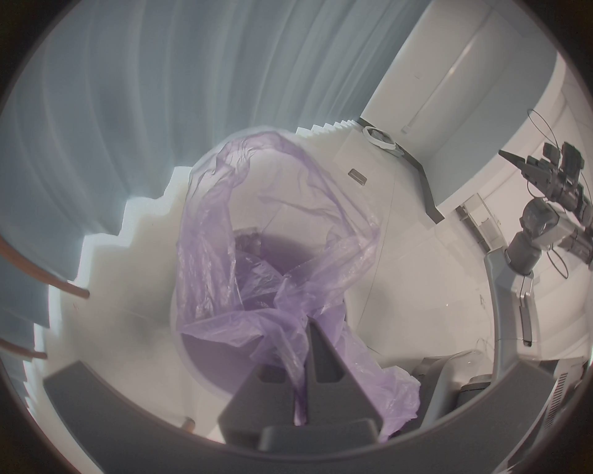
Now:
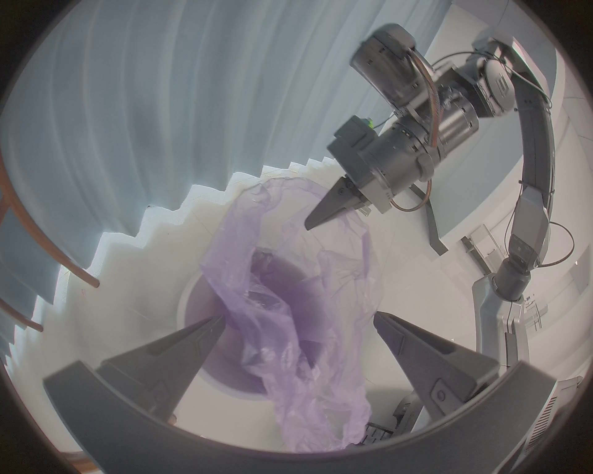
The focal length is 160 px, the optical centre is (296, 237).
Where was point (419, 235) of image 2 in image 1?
[415, 203]
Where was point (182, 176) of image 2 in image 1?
[160, 159]
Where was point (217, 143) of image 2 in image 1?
[197, 117]
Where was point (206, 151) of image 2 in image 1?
[185, 128]
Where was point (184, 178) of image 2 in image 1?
[164, 162]
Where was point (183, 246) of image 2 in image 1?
[172, 236]
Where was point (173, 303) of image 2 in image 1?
[171, 301]
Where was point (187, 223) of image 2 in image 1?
[174, 211]
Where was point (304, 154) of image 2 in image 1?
[292, 122]
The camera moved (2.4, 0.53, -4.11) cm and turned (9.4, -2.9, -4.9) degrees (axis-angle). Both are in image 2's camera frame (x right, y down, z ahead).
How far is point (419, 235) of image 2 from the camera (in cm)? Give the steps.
Match in image 1: (415, 203)
Lens distortion: too large to triangulate
Depth ≈ 109.8 cm
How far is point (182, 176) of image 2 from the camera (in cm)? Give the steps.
Match in image 1: (160, 159)
Lens distortion: too large to triangulate
Depth ≈ 44.0 cm
